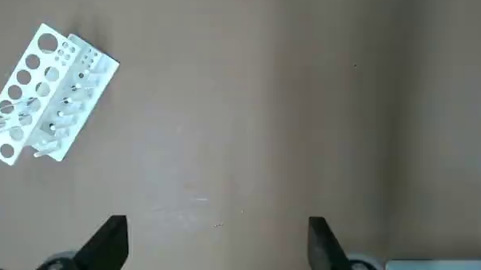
Is the rack @ 47,105 higher or lower than the gripper's aim point in the wrist camera, and by what distance? Use centimetres. Roughly is fine. Just the number. Count up as positive.

3

Still short of the rack @ 47,105 after the jaws advance 60 centimeters straight ahead?

No.

Side offset from my fingertips to the rack @ 47,105? Use centimetres. Roughly is fine. Just the number. Positive means left.

29

